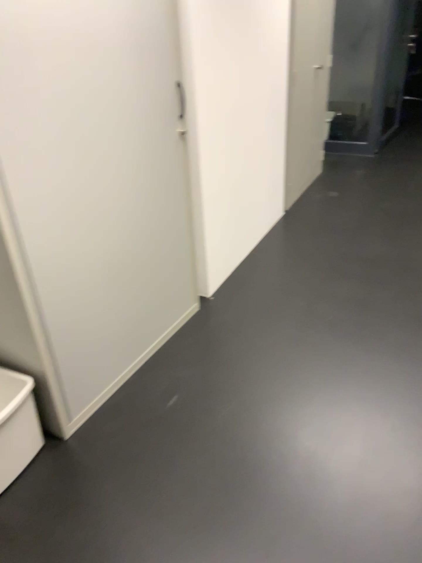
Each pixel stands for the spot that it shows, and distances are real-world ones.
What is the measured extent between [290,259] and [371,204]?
1.14 metres

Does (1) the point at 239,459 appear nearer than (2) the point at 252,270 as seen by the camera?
Yes

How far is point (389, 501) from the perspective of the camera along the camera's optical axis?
1.50 m

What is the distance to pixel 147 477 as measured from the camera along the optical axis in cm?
163

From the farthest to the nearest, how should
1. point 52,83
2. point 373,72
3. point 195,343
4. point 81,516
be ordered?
point 373,72, point 195,343, point 81,516, point 52,83

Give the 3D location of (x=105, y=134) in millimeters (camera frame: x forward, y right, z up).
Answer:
(1644, -371, 500)

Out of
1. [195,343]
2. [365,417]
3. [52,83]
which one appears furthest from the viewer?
[195,343]

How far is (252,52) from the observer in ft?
9.00

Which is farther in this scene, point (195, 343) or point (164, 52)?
point (195, 343)

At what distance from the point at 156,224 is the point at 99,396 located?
777mm

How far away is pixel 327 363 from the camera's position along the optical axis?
2104 millimetres

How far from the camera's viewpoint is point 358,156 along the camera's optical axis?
478cm

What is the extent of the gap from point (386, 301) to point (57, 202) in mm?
1792

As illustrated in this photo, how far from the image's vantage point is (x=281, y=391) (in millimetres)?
1964

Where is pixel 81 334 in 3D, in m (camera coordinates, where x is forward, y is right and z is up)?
(1.78, -0.49, -0.23)

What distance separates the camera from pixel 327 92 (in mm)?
4609

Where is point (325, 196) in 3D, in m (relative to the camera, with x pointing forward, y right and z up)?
(3.91, 0.97, 0.67)

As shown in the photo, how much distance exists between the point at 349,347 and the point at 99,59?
161cm

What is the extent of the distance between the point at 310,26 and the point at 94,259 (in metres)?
2.92

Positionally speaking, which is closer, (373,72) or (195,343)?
(195,343)

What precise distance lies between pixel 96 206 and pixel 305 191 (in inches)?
107

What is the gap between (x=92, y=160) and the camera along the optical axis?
5.30ft

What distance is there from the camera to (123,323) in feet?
6.57
